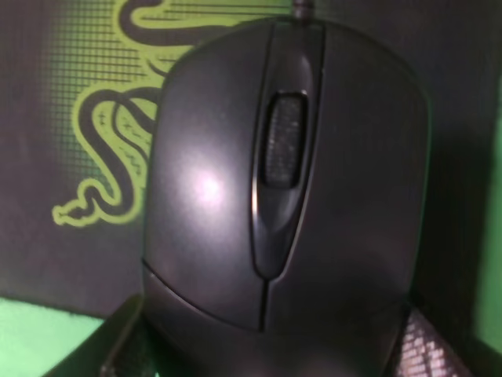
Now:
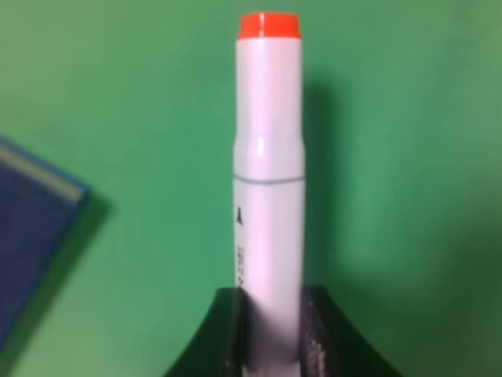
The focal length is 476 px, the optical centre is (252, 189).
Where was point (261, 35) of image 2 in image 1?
out of view
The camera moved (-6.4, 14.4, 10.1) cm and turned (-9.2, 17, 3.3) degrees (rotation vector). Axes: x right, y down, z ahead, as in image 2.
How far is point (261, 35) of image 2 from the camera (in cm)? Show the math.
In image 1: out of view, so can't triangulate
Estimated depth ≈ 10.3 cm
